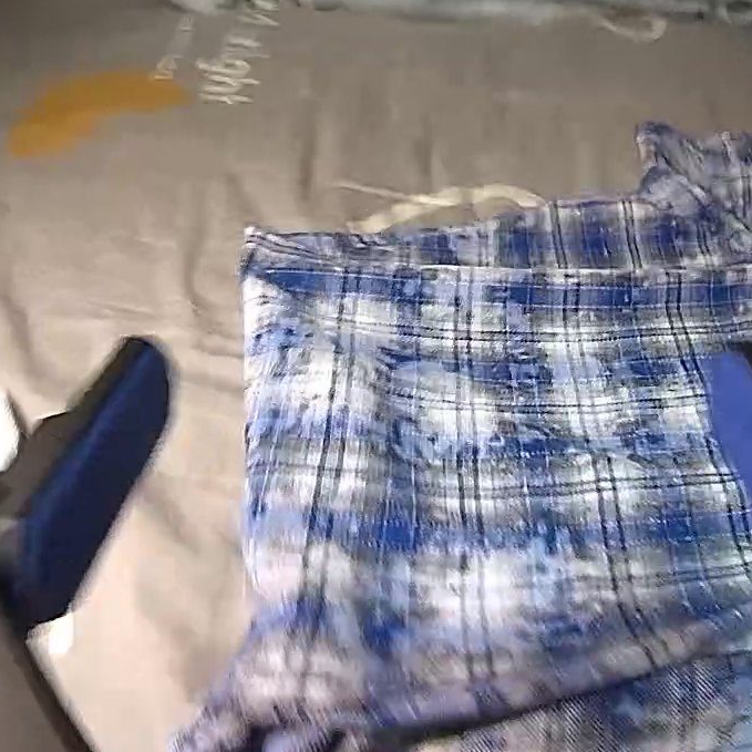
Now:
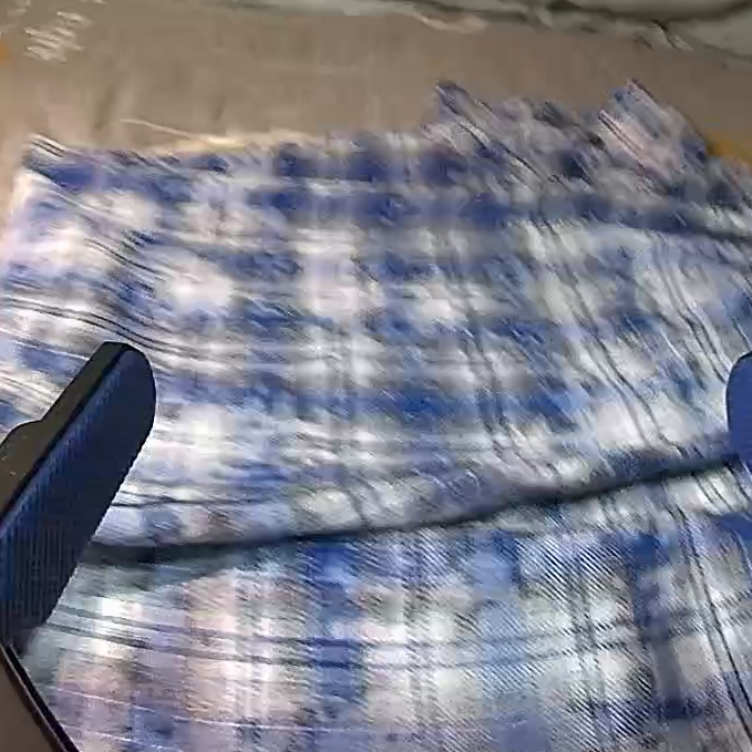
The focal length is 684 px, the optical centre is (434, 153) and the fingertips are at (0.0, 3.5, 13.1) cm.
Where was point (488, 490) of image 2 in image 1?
[750, 623]
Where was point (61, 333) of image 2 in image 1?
[343, 496]
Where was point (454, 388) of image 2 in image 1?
[708, 506]
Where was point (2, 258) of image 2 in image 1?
[255, 402]
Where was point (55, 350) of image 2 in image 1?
[341, 515]
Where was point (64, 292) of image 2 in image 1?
[336, 447]
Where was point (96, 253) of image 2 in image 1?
[356, 390]
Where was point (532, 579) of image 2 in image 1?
out of view
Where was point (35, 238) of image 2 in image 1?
[286, 375]
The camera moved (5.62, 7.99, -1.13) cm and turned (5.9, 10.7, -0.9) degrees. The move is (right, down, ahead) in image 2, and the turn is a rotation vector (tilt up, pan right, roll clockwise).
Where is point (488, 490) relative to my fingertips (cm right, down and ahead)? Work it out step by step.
In image 1: (750, 623)
Lens distortion: too large to triangulate
Estimated depth ≈ 18.5 cm
Right of the camera ≈ 1.6 cm
Down from the camera ≈ 10.0 cm
From the fingertips = (right, down, depth) - fingertips = (1.6, 10.0, 18.5) - (0.0, 3.5, 13.1) = (1.6, 6.5, 5.4) cm
Between the fingers? no
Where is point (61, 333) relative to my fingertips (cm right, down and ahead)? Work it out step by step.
In image 1: (343, 496)
Lens distortion: large, but it mostly cancels out here
Without the rotation = (343, 496) rotated by (-5.9, -10.7, 0.9) degrees = (191, 606)
Parallax in y = 606 - 333 = 273 px
Pixels from centre = 606 - 153 = 453 px
Depth = (focal length · move down - pixels from centre · move ahead) / parallax = (684 · 7.99 - 453 · (-1.13)) / 273 = (5465.16 - (-511.89)) / 273 = 5977.05 / 273 = 21.9 cm
Right of the camera ≈ -13.8 cm
Down from the camera ≈ 6.7 cm
From the fingertips = (right, down, depth) - fingertips = (-13.8, 6.7, 21.9) - (0.0, 3.5, 13.1) = (-13.8, 3.2, 8.8) cm
Between the fingers? no
